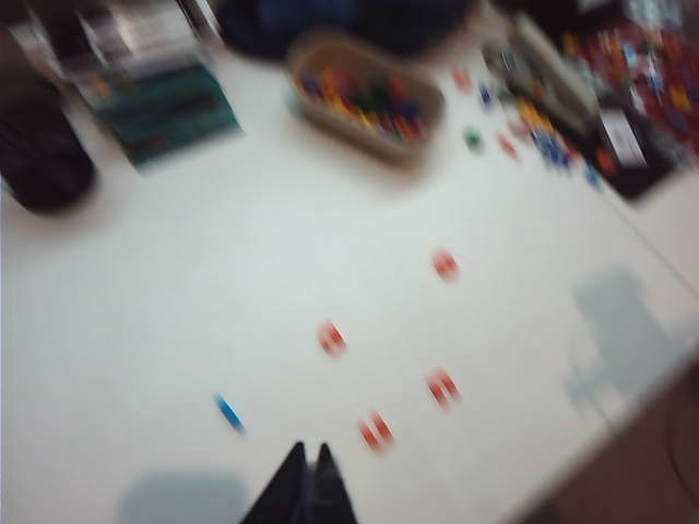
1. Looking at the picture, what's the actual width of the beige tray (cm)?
11.8 centimetres
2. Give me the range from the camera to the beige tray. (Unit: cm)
61.0 centimetres
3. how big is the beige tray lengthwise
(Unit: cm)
19.0 centimetres
